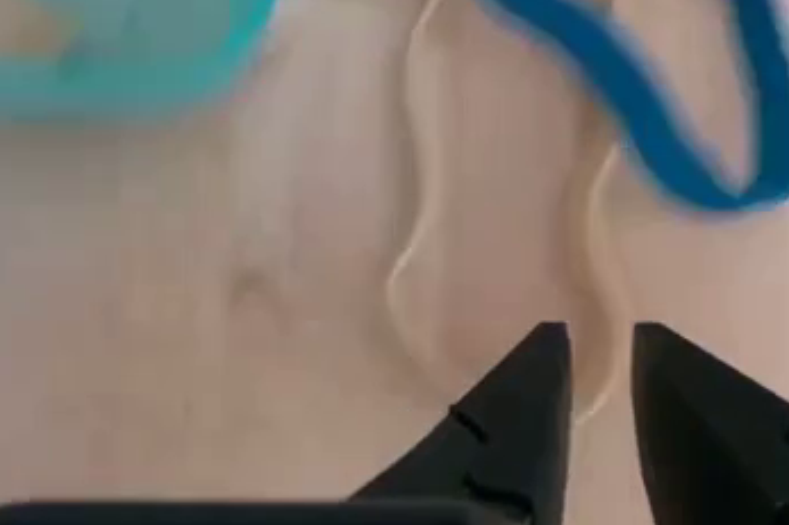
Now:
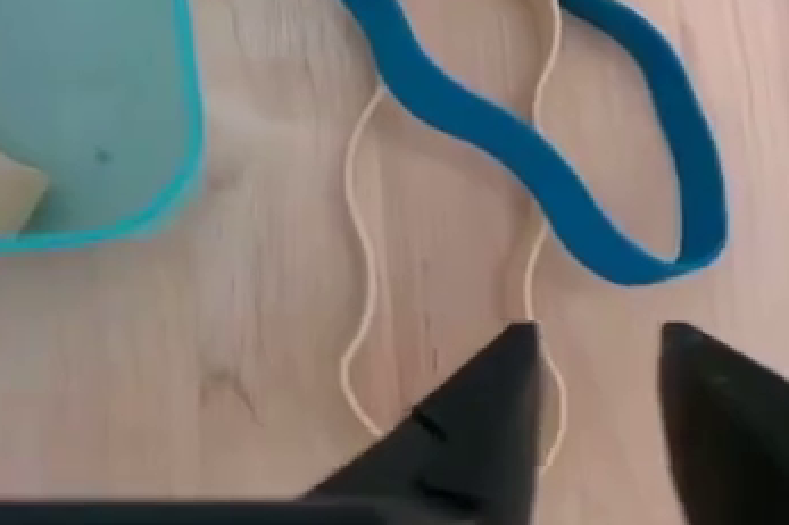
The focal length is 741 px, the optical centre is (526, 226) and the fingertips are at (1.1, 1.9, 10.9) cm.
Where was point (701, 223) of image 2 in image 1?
[778, 157]
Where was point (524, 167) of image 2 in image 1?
[606, 69]
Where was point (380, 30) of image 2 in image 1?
out of view
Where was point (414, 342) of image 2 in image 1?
[469, 259]
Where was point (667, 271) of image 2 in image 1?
[742, 203]
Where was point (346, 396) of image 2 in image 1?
[391, 313]
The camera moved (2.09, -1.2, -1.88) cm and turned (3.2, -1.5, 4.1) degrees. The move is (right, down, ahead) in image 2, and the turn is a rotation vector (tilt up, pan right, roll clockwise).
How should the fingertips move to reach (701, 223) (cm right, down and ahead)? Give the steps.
Match in image 1: (778, 157)
Lens distortion: small
Without the rotation = (778, 157) rotated by (-3.2, 1.5, -4.1) degrees = (795, 179)
Shift in x = 795 - 701 = 94 px
Pixels from centre = 795 - 526 = 269 px
Depth = (focal length * move right - pixels from centre * move ahead) / shift = (741 * 2.09 - 269 * (-1.88)) / 94 = (1548.69 - (-505.72)) / 94 = 2054.41 / 94 = 21.9 cm
Right of the camera = (x - centre x) * depth / focal length = (701 - 526) * 21.9 / 741 = 5.2 cm
Down from the camera = (y - centre y) * depth / focal length = (223 - 226) * 21.9 / 741 = -0.1 cm
From the fingertips = (right, down, depth) - fingertips = (5.2, -0.1, 21.9) - (1.1, 1.9, 10.9) = (4.1, -2.0, 11.0) cm
Between the fingers? no
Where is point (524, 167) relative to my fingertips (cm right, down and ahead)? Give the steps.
Match in image 1: (606, 69)
Lens distortion: small
Without the rotation = (606, 69) rotated by (-3.2, 1.5, -4.1) degrees = (615, 105)
Shift in x = 615 - 524 = 91 px
Pixels from centre = 615 - 526 = 89 px
Depth = (focal length * move right - pixels from centre * move ahead) / shift = (741 * 2.09 - 89 * (-1.88)) / 91 = (1548.69 - (-167.32)) / 91 = 1716.01 / 91 = 18.9 cm
Right of the camera = (x - centre x) * depth / focal length = (524 - 526) * 18.9 / 741 = -0.1 cm
Down from the camera = (y - centre y) * depth / focal length = (167 - 226) * 18.9 / 741 = -1.5 cm
From the fingertips = (right, down, depth) - fingertips = (-0.1, -1.5, 18.9) - (1.1, 1.9, 10.9) = (-1.2, -3.4, 8.0) cm
Between the fingers? no
